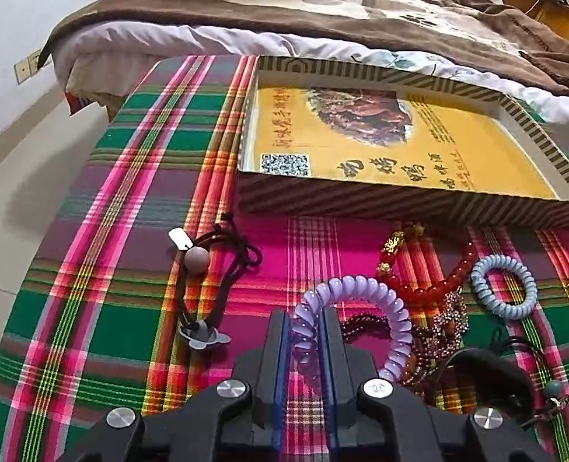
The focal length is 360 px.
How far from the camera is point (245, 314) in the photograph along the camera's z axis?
0.628ft

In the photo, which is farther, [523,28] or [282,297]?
[523,28]

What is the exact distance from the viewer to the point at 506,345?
0.179m

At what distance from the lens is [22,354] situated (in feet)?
0.506

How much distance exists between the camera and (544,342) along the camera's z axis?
0.182 m

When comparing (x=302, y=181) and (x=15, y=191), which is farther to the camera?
(x=15, y=191)

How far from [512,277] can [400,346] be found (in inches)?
6.03

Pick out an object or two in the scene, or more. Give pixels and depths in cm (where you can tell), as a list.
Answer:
- pale blue coil ring (503,287)
- lilac coil bracelet (358,319)
- plaid cloth (101,331): 17.4 cm
- striped yellow box (404,167): 29.2 cm
- red bead bracelet (433,278)
- black cord necklace (217,278)

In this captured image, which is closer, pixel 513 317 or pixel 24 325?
pixel 24 325

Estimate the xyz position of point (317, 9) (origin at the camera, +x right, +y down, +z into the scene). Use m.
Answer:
(0.089, -0.663, 0.922)

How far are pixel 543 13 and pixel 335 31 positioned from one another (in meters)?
1.925

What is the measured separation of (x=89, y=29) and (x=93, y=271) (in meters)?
0.727

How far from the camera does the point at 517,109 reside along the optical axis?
0.364m

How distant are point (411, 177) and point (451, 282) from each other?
11.0 centimetres

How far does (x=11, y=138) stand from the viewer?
1116 mm

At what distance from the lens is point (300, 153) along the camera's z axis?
295mm

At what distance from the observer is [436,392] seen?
0.518 feet

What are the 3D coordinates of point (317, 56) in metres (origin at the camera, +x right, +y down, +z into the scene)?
(0.065, -0.359, 0.673)
